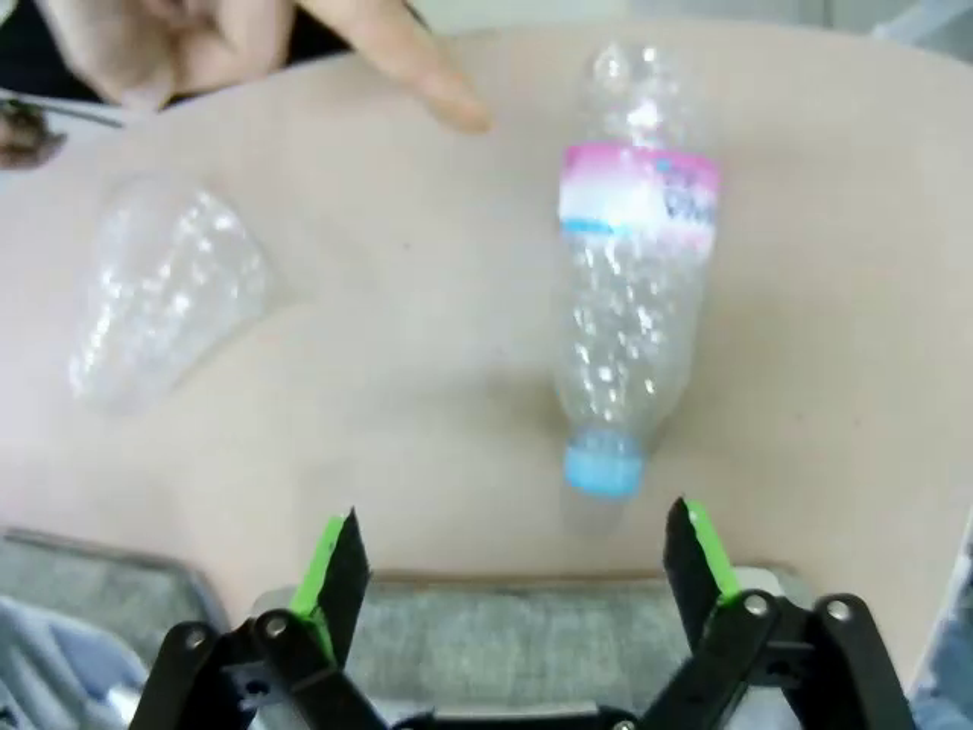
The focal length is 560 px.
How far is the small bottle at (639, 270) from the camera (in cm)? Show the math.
Physical size ≈ 5.3 cm
Endpoints: (563, 270), (708, 271)
Size in pixels = √((708 - 563)² + (271 - 270)²) = 145 px
Distance from the camera = focal length · physical size / size in pixels = 560 · 5.3 / 145 = 20.5 cm
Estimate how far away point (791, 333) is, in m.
0.212
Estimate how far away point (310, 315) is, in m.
0.252
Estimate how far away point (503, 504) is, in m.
0.254
